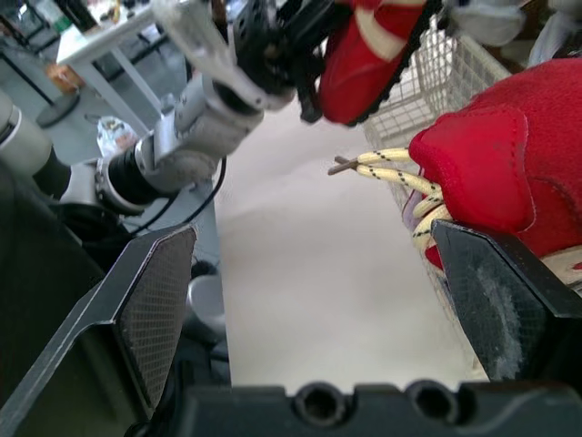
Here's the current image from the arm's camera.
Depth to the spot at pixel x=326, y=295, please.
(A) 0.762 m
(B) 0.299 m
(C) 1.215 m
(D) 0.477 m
B
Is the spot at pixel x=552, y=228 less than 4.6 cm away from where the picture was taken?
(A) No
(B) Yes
A
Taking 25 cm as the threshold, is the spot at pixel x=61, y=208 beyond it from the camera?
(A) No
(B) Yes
B
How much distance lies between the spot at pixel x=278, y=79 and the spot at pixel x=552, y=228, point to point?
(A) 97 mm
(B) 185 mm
B
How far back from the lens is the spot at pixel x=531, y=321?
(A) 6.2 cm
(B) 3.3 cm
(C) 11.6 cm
A
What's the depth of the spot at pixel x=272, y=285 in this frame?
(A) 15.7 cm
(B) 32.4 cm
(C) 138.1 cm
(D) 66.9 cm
B
